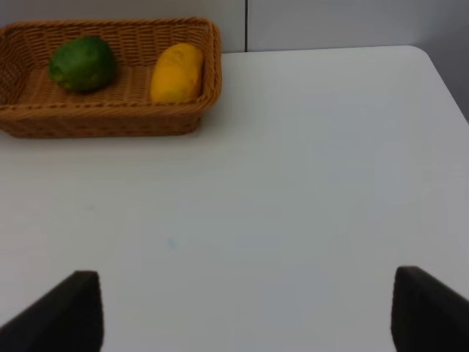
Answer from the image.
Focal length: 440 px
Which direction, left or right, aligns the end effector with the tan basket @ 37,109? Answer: Left.
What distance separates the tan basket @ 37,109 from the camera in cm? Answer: Roughly 47.6 centimeters.
